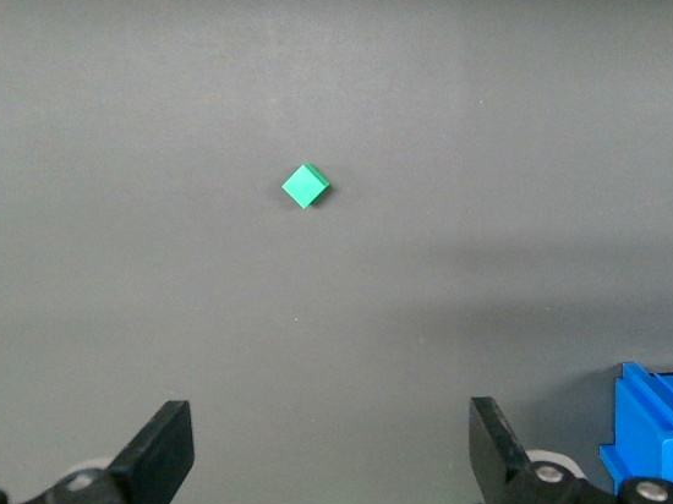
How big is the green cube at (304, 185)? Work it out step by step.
Real span ≈ 4.1 cm
Edge pixels: (292, 198), (318, 172)
Span in pixels = √((318 − 292)² + (198 − 172)²) = 37 px
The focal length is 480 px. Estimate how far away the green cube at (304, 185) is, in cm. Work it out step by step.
Depth = focal length × real span ÷ span in pixels = 480 × 4.1 ÷ 37 = 53.2 cm
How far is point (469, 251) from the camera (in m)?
0.561
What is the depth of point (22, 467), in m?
0.693
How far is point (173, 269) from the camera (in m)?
0.597
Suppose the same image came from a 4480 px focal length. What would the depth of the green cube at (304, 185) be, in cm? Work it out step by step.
Depth = focal length × real span ÷ span in pixels = 4480 × 4.1 ÷ 37 = 496.4 cm
